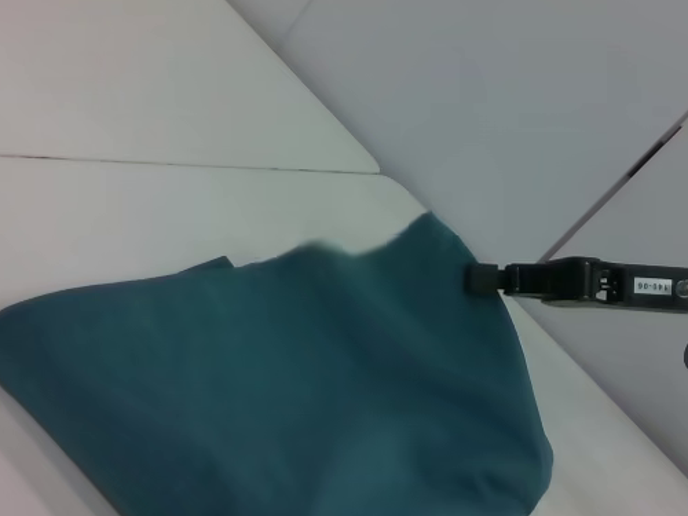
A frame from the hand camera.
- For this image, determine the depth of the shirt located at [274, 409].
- Somewhere near 43.6 centimeters.
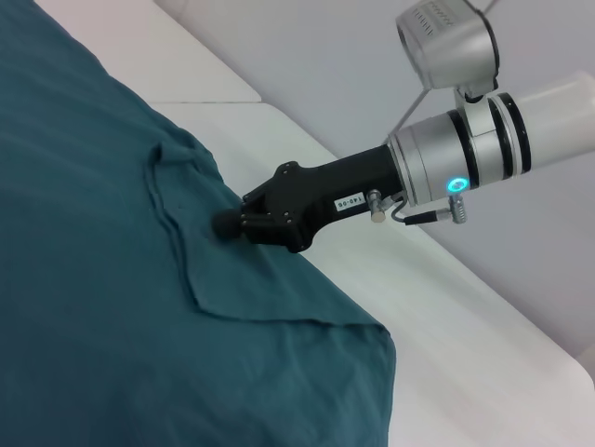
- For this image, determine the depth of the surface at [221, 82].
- Somewhere near 79.3 centimeters.
